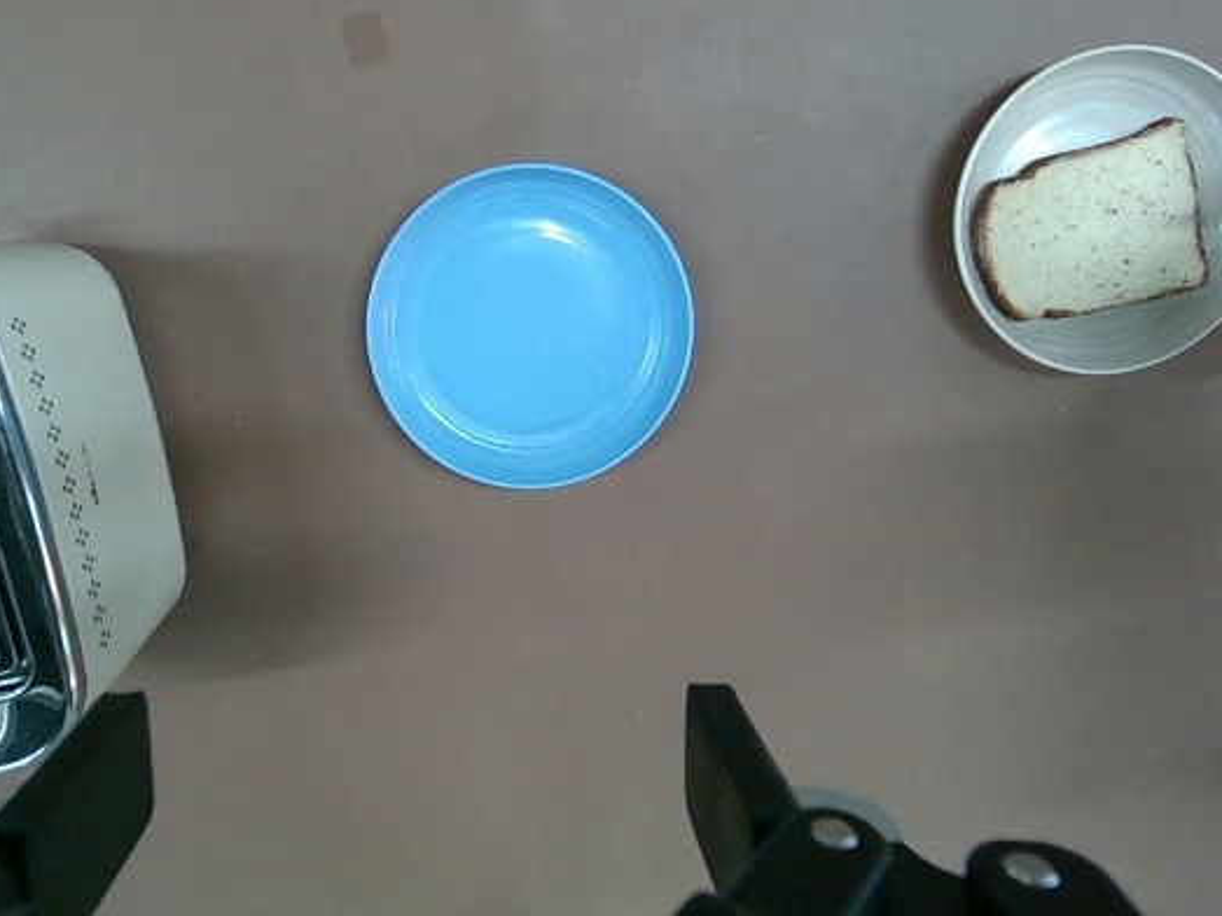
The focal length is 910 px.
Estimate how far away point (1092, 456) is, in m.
0.595
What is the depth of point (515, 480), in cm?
56.8
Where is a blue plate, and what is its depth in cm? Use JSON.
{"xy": [529, 318], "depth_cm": 56.6}
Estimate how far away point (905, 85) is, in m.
0.557
